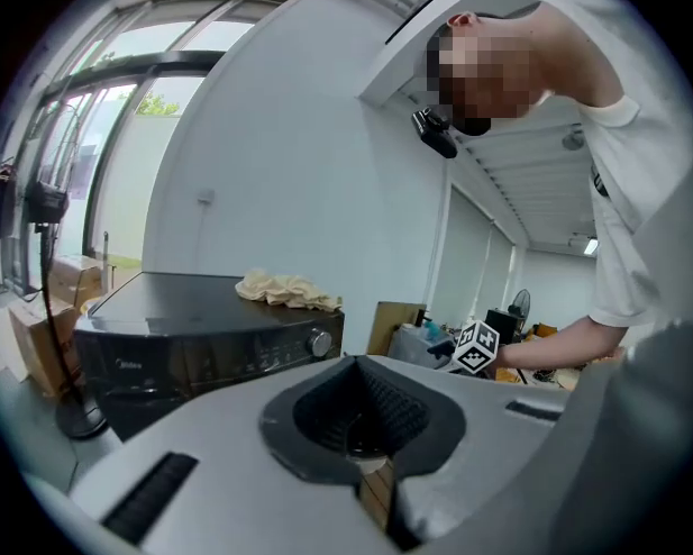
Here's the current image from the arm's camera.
the crumpled cream cloth at pixel [285, 289] depth from viewpoint = 439 mm.
distant one of the surface at [312, 142], the surface at [212, 301] = The surface at [312, 142].
camera depth of the surface at [417, 271] = 1592 mm.
the surface at [300, 218] depth value = 1059 mm.
